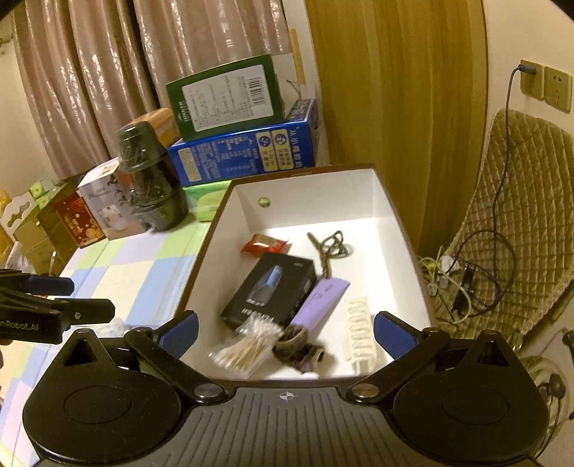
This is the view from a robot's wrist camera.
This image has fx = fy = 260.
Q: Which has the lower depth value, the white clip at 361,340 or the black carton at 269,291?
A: white clip
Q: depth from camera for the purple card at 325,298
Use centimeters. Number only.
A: 35
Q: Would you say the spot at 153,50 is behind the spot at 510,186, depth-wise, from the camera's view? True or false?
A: True
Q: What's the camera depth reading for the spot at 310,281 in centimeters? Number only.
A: 37
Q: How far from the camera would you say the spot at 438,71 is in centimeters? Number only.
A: 49
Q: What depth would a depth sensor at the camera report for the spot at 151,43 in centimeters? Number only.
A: 100
